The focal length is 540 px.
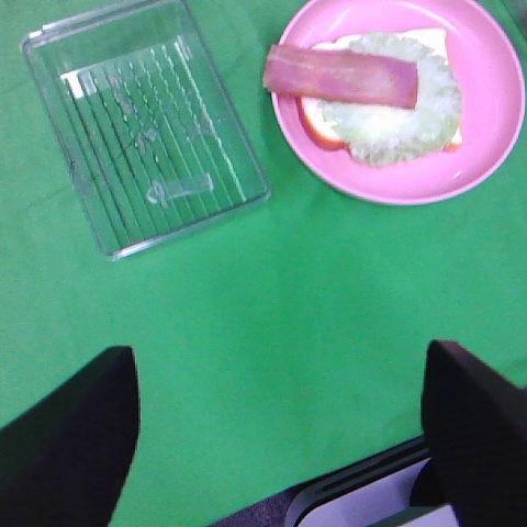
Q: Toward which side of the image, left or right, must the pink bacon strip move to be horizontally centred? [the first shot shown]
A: left
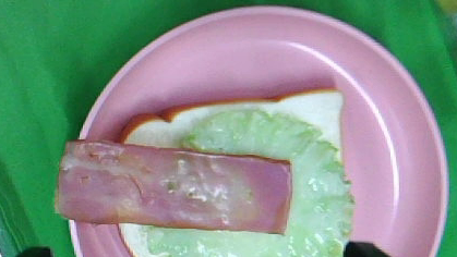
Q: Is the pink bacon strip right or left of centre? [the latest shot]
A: left
